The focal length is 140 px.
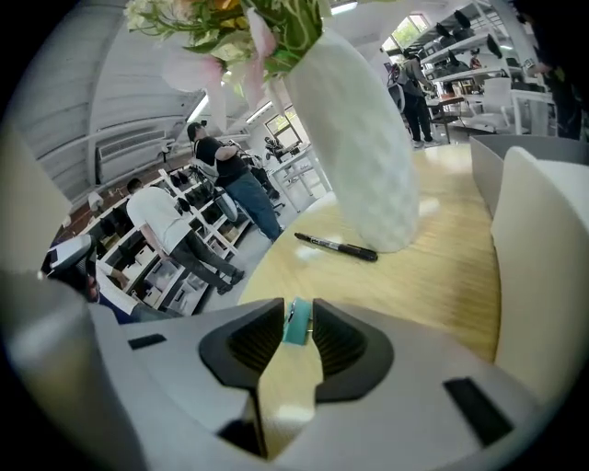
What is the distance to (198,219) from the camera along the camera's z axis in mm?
2043

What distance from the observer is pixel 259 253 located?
2036 millimetres

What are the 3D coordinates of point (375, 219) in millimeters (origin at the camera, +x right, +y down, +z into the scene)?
(58, -11, 100)

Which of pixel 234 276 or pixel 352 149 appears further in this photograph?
pixel 234 276

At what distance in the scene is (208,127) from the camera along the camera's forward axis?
292.1 cm

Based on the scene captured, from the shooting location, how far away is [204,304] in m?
1.689

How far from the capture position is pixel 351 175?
0.283 ft

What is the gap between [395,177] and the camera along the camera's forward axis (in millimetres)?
80

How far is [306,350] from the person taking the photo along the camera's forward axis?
95 millimetres

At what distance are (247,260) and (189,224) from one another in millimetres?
1124

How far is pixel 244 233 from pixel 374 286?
3.338 meters

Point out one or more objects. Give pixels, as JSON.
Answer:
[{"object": "teal binder clip", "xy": [299, 321]}]

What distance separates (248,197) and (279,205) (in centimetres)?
162.4

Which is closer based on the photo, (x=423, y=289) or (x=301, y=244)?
(x=423, y=289)

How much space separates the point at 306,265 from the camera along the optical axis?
0.178 m

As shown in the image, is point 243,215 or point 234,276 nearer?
point 234,276

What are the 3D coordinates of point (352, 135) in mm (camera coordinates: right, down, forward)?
(31, -58, 70)

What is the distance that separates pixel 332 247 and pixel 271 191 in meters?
2.738
